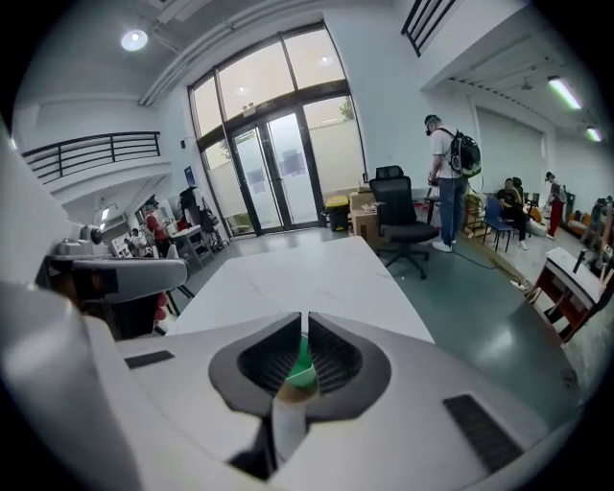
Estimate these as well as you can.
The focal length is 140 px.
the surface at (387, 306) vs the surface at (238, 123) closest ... The surface at (387, 306)
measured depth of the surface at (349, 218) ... 2.6 m
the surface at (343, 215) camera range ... 2.5 m
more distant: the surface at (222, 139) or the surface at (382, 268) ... The surface at (222, 139)
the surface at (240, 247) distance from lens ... 3.1 m
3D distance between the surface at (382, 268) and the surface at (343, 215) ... 2.2 m
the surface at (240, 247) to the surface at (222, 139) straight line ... 2.5 m
